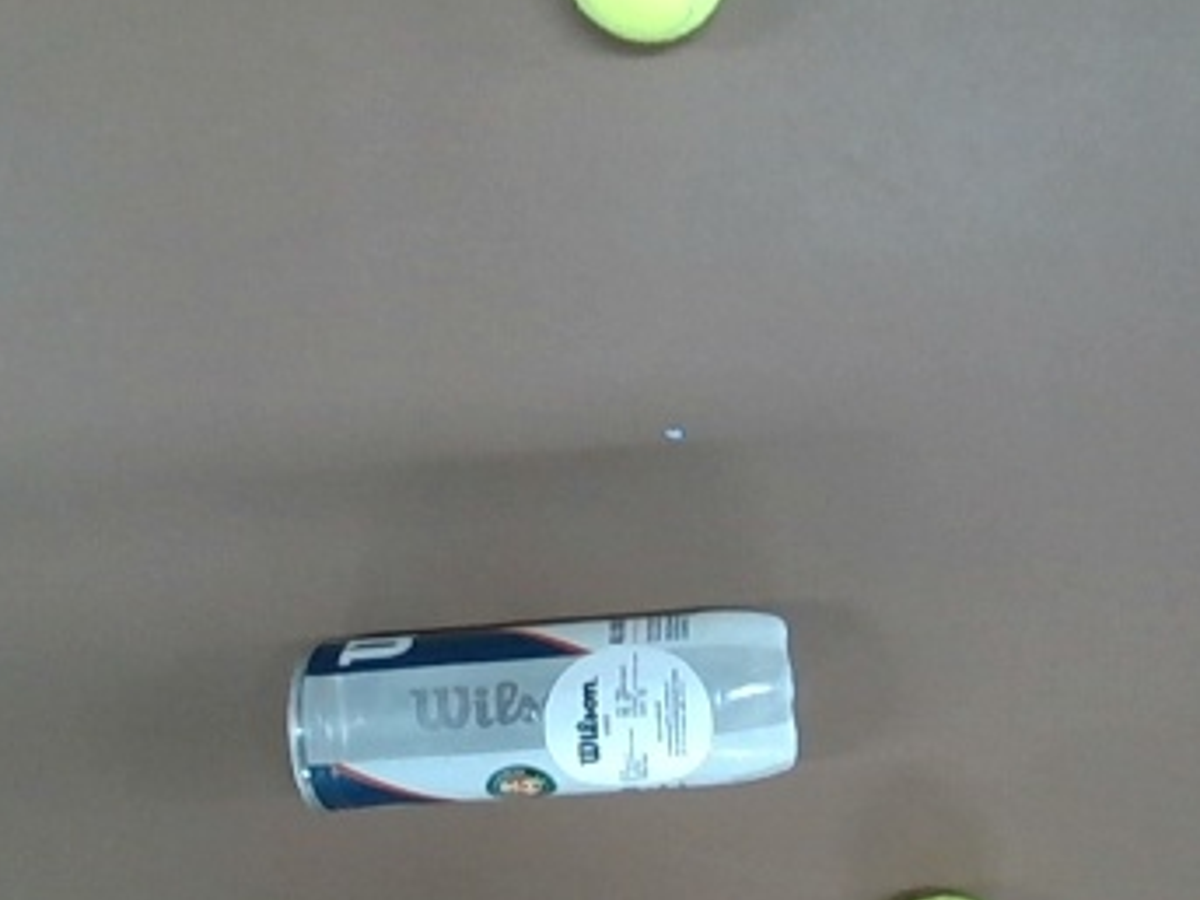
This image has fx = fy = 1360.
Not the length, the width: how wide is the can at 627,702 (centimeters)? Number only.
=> 7.1
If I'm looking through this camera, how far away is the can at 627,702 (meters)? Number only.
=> 0.563
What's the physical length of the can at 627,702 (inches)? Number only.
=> 8.4
